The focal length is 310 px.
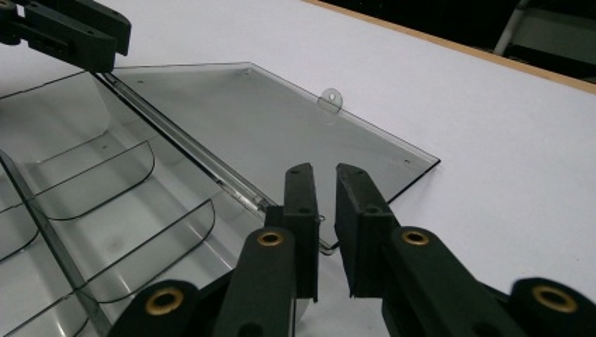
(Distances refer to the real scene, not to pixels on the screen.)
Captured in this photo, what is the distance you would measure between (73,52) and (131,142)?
0.059m

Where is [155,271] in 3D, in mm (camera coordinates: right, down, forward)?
(-63, 46, 136)

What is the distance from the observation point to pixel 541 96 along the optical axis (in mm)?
259

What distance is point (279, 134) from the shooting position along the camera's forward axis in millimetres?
215

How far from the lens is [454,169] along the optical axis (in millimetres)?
195

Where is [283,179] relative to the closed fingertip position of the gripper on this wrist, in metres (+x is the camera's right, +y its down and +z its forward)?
(-0.017, 0.000, 0.073)

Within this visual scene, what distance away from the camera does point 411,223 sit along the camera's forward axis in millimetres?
164

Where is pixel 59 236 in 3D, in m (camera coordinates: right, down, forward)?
(-0.117, 0.034, 0.150)

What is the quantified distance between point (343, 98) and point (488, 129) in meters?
0.110

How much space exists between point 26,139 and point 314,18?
31.1 cm

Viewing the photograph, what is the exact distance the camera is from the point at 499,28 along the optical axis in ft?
4.548

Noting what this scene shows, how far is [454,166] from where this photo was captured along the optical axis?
0.196m

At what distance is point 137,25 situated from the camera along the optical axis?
1.117 ft

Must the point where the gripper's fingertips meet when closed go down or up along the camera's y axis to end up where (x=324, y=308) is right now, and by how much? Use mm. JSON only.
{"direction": "down", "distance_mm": 54}

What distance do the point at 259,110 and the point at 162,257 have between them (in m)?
0.134

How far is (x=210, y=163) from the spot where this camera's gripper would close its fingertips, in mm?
50

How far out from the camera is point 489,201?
17.6 centimetres

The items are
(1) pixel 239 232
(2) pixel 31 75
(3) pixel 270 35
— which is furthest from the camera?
(3) pixel 270 35

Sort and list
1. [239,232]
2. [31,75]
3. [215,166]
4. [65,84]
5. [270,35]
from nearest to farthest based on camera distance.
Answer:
[215,166], [239,232], [65,84], [31,75], [270,35]

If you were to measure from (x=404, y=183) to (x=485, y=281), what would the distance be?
0.066m

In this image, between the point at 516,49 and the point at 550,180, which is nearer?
the point at 550,180

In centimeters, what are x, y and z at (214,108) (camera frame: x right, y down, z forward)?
(-6.4, -4.6, 23.5)

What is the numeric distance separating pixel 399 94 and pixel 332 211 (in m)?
0.140

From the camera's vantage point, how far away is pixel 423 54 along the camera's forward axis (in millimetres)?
309

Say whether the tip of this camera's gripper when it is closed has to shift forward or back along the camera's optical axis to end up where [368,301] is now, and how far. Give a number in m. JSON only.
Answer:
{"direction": "forward", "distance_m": 0.023}

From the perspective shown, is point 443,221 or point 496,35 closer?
point 443,221

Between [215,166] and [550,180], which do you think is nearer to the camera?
[215,166]
